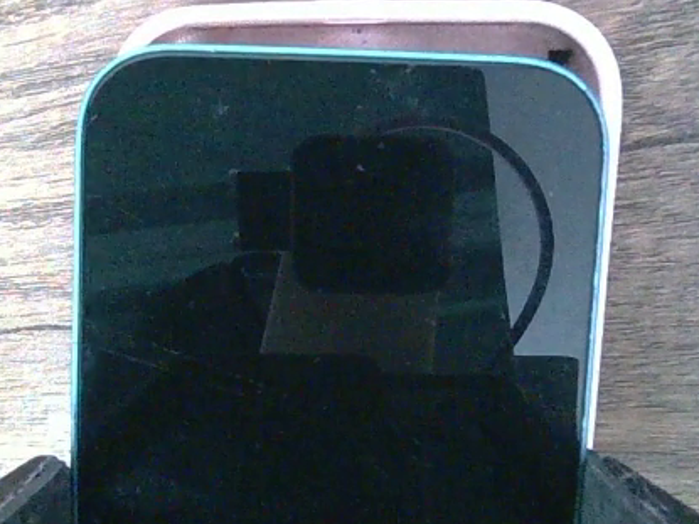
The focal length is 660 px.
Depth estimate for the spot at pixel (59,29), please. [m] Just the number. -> 0.117
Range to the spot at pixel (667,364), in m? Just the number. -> 0.106
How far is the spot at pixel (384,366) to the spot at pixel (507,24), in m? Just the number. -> 0.055
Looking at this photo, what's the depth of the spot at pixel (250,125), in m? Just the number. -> 0.088
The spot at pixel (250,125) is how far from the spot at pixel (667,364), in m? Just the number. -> 0.075
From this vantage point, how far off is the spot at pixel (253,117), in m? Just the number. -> 0.088
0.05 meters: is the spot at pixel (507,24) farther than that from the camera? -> yes
